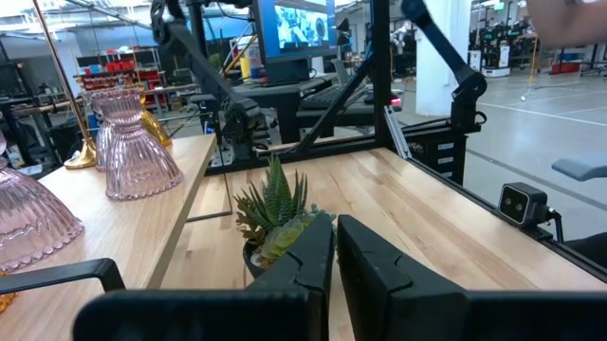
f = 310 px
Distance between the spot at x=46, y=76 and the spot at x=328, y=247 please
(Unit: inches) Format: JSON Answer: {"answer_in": 179}
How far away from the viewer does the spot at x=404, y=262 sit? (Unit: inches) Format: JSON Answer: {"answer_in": 3}
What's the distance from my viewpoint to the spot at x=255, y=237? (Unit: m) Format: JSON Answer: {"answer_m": 0.34}
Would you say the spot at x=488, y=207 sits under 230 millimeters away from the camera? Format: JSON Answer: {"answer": false}
